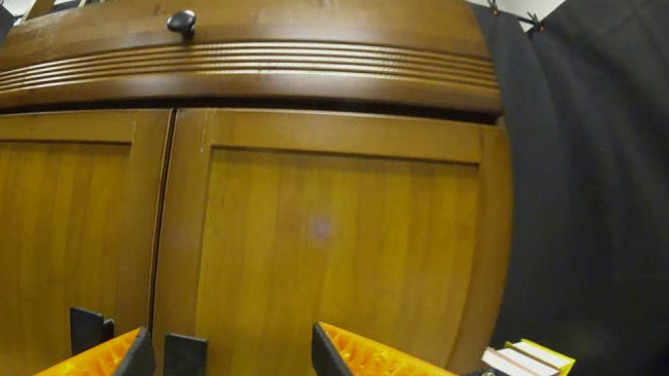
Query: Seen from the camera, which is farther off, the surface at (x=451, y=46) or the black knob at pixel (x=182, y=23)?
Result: surface at (x=451, y=46)
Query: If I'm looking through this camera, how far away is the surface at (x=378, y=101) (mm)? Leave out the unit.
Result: 265
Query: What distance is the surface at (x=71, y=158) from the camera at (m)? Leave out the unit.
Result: 0.232
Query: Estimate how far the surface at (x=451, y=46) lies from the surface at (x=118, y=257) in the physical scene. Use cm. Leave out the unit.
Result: 37.8
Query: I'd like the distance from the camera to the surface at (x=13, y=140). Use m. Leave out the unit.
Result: 0.221
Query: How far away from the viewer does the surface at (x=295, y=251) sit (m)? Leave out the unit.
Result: 0.240
